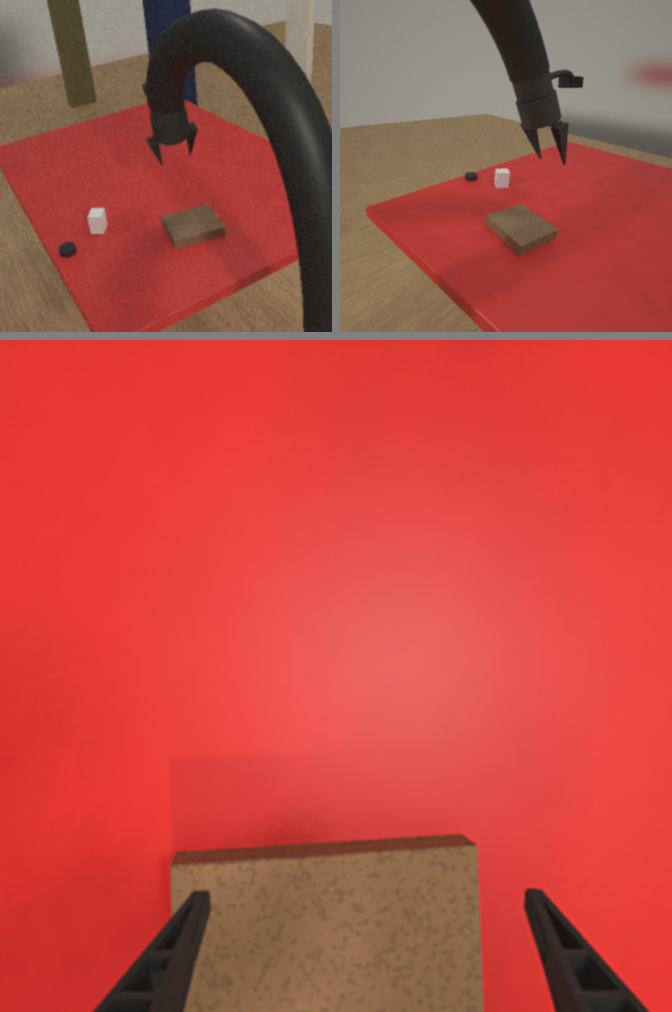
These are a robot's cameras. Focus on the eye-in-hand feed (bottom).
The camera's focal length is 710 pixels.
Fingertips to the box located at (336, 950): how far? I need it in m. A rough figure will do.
Estimated at 0.15 meters.

